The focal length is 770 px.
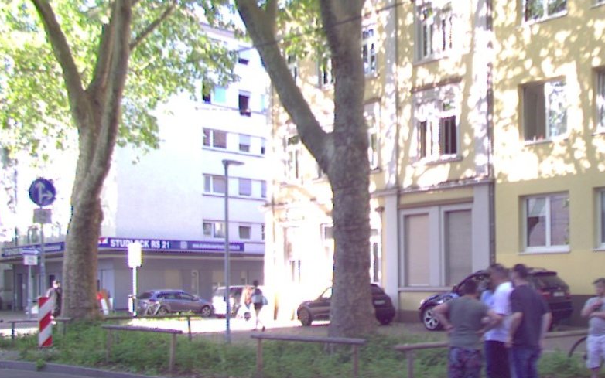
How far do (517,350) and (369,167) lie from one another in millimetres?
6408

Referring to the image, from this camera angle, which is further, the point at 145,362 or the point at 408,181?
the point at 408,181

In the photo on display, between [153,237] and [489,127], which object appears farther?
[153,237]

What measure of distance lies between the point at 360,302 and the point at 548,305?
5.83m

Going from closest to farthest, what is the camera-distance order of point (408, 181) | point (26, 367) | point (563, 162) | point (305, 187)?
point (26, 367) < point (563, 162) < point (408, 181) < point (305, 187)

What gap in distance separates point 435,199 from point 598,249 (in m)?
6.40

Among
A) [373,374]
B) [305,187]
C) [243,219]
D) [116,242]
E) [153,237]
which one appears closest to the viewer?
[373,374]

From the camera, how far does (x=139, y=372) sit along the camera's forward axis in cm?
1449

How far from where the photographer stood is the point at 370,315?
1390cm

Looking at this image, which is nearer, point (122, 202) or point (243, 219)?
point (122, 202)

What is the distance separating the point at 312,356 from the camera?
14.2 m

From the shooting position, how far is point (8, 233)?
56.6 metres

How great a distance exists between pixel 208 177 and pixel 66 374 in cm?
3389

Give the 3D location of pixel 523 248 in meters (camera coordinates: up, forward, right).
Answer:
(-1.77, 23.49, 6.92)

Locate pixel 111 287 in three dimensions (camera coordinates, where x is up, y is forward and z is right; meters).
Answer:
(-5.40, 44.10, -10.42)

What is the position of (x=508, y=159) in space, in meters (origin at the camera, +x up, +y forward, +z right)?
(0.91, 23.92, 6.49)

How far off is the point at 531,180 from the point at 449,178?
3.39 meters

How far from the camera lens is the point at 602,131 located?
21.8m

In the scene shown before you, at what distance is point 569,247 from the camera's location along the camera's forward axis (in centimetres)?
2195

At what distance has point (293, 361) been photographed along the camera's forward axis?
42.0 feet

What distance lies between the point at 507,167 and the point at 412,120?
4746mm

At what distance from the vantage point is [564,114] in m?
23.0

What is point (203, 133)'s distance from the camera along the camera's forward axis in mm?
49214
